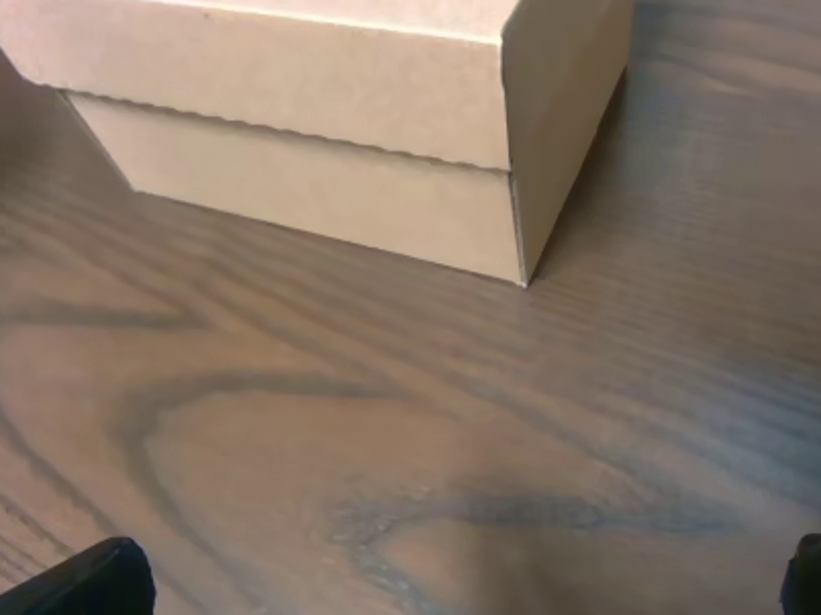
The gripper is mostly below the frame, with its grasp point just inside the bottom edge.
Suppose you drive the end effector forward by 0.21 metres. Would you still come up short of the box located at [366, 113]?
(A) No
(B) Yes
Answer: A
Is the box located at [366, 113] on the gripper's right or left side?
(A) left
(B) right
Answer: A
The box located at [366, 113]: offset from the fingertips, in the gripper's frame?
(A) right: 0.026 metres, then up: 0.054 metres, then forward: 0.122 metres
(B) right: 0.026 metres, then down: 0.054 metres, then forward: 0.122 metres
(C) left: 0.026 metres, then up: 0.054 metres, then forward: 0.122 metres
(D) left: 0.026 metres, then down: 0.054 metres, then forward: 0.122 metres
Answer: C
